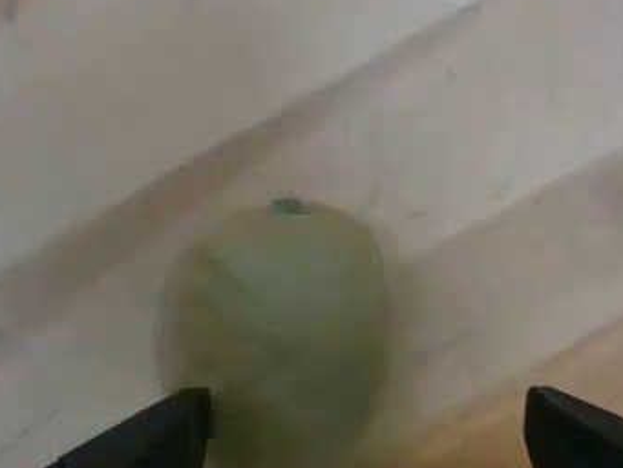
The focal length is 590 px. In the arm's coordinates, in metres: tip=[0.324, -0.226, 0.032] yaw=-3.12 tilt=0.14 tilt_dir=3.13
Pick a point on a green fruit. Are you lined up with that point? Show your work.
Green fruit: at (276, 309)
Spot straight below the gripper: (369, 406)
Error right in the image: about -0.017 m
Error up in the image: about 0.020 m
Image right, in the arm's axes = (cos(yaw), sin(yaw)) = (cos(-3.12), sin(-3.12)) = (-1.000, -0.022)
Image up, in the arm's axes = (-sin(yaw), cos(yaw)) = (0.022, -1.000)
Move = error right * image right + error up * image up = -0.017 * (-1.000, -0.022) + 0.020 * (0.022, -1.000) = (0.017, -0.020) m
New position = tip + move = (0.324, -0.226) + (0.017, -0.020) = (0.341, -0.246) m
Distance to move = sqrt(0.017^2 + (-0.020)^2) = 0.026 m
Lined up (within 0.02 m)? 0.026 >= 0.02, so no
